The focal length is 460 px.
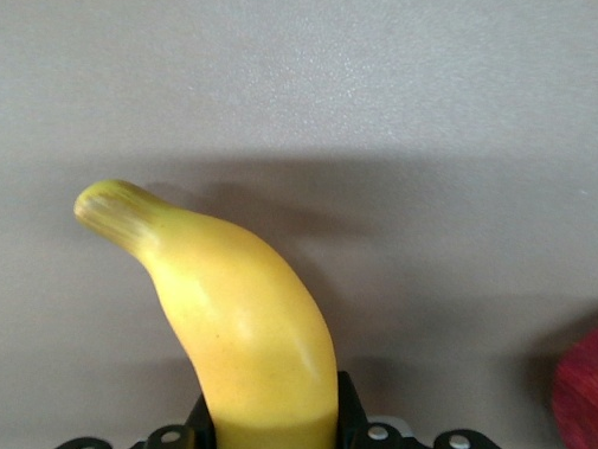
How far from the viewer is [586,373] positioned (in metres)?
0.134

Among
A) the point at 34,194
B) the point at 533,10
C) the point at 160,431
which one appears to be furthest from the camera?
the point at 34,194

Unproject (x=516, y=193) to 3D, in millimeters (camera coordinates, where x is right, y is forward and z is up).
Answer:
(73, 151, 10)

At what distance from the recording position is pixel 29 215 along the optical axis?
6.50 inches

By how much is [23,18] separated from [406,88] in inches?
5.05

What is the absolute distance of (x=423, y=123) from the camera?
0.489ft

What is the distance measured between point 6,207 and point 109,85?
0.058 m

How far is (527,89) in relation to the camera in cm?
14.5

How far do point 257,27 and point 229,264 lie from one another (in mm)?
79

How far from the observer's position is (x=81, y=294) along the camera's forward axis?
0.169m

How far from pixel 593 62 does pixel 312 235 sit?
0.106 metres

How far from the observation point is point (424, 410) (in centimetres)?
16.7

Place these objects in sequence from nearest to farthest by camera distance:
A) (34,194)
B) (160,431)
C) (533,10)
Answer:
(160,431), (533,10), (34,194)

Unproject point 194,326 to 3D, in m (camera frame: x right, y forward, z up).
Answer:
(-0.027, 0.118, -0.026)

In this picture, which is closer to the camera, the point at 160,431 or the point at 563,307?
the point at 160,431

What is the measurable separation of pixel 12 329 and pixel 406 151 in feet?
0.520

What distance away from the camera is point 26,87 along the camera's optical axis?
0.157 metres

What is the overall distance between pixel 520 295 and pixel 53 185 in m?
0.167

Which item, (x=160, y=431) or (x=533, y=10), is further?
(x=533, y=10)

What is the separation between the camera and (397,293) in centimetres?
16.0

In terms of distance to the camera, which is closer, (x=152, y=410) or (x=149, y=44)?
(x=149, y=44)

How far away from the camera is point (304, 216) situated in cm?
15.8

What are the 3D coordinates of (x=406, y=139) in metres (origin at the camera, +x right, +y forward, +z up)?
(0.036, 0.150, 0.028)
